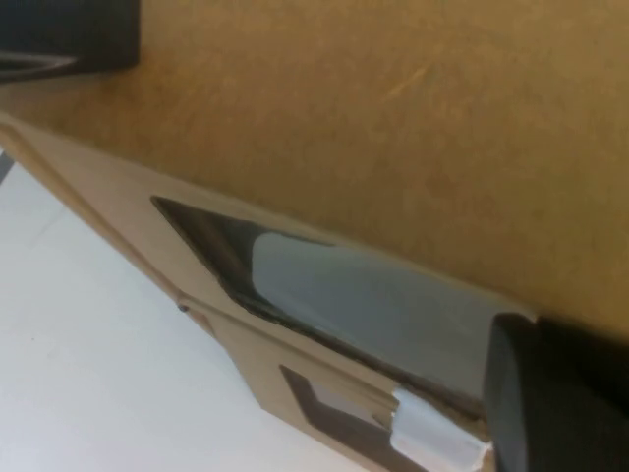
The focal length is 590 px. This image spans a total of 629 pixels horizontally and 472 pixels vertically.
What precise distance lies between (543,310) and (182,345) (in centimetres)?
42.0

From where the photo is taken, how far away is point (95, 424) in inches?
18.36

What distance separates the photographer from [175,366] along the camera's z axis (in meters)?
0.479

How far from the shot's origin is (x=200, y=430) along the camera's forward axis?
17.43 inches

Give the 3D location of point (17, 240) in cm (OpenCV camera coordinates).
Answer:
(-29.6, -0.2, 61.2)

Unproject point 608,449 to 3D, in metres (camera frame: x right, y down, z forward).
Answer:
(0.034, 0.023, 0.068)

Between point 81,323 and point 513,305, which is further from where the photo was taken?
point 81,323

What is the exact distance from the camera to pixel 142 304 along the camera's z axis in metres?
0.523

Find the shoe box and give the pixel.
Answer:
[394,118]

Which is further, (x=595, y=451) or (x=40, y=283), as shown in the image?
(x=40, y=283)

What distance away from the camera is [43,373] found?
1.660 ft

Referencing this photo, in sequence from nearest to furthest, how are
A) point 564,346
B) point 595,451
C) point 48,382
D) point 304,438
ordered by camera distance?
point 595,451
point 564,346
point 304,438
point 48,382

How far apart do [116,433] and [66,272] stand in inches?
7.07

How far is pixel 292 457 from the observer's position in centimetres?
41.1

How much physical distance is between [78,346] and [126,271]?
0.078m

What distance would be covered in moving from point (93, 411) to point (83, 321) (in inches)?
3.53

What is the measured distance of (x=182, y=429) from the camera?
0.446 m

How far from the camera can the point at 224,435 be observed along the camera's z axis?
0.435m
